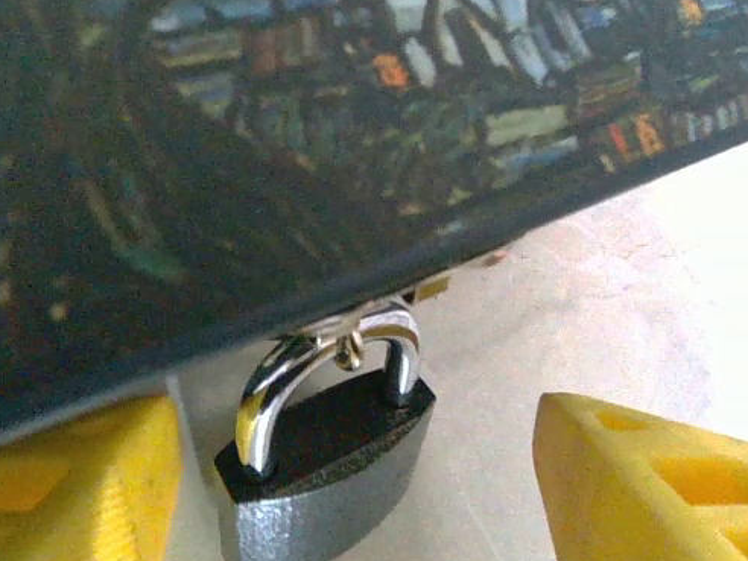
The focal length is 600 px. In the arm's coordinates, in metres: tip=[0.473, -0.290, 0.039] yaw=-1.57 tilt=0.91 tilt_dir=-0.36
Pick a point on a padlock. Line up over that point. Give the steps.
Padlock: pixel (315, 472)
Going straight down, the gripper lands at: (348, 430)
Error right in the image ≈ -0.006 m
Error up in the image ≈ -0.006 m
Image right, in the arm's axes = (cos(yaw), sin(yaw)) = (cos(-1.57), sin(-1.57)) = (0.001, -1.000)
Image up, in the arm's axes = (-sin(yaw), cos(yaw)) = (1.000, 0.001)
Move = error right × image right + error up × image up = -0.006 × (0.001, -1.000) + (-0.006) × (1.000, 0.001) = (-0.006, 0.006) m
New position = tip + move = (0.473, -0.290) + (-0.006, 0.006) = (0.467, -0.284) m
Distance to move = √((-0.006)² + 0.006²) = 0.008 m
Lined up already (within 0.02 m)? 0.008 < 0.02, so yes
